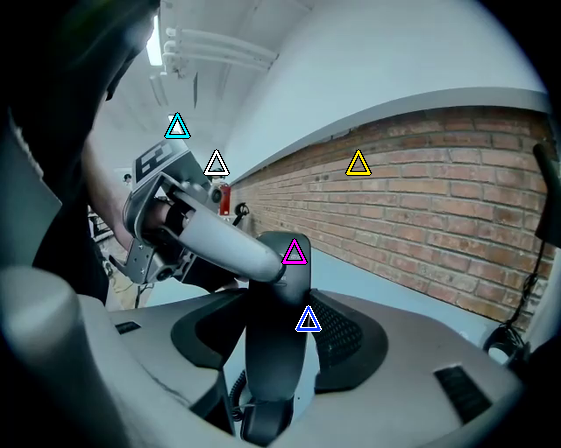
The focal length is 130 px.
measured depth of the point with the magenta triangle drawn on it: 4 in
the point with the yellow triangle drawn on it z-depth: 22 in
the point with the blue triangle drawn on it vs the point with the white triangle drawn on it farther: the point with the white triangle drawn on it
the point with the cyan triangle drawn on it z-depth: 95 in
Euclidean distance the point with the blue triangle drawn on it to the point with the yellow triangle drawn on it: 27 in
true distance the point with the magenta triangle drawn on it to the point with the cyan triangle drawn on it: 171 in
